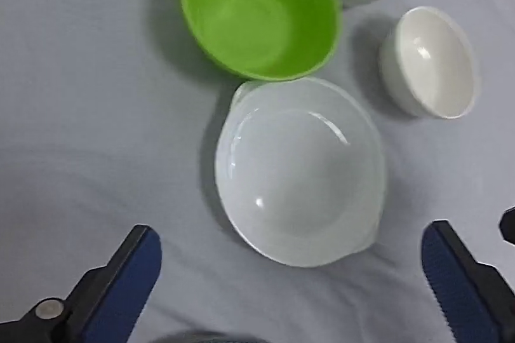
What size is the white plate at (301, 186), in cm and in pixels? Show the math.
Real size ≈ 14.2 cm
Edge pixels: (292, 80), (309, 266)
Size in pixels = √((309 - 292)² + (266 - 80)²) = 187 px
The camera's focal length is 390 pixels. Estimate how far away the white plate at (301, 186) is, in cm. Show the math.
Distance = focal length · real size / size in pixels = 390 · 14.2 / 187 = 29.6 cm
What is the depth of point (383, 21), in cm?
36.9
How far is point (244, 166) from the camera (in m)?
0.273
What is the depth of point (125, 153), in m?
0.238
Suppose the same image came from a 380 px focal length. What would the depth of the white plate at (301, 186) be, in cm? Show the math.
Distance = focal length · real size / size in pixels = 380 · 14.2 / 187 = 28.9 cm
